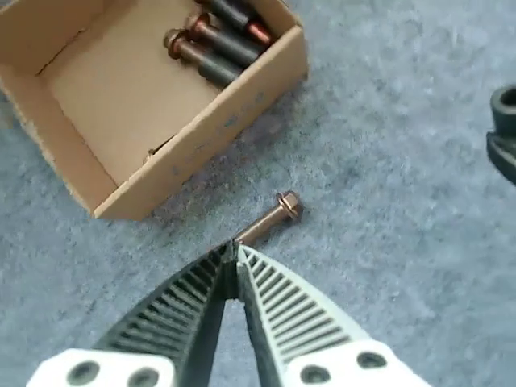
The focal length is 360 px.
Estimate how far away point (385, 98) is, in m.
0.228
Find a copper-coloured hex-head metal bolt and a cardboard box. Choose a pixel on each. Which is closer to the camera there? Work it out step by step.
Copper-coloured hex-head metal bolt: at (289, 207), depth ~ 21.6 cm
Cardboard box: at (95, 89), depth ~ 27.1 cm
Compare the depths: 21.6 < 27.1
Closer to the camera: copper-coloured hex-head metal bolt
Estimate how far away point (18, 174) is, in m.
0.281
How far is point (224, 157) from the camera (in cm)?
24.5
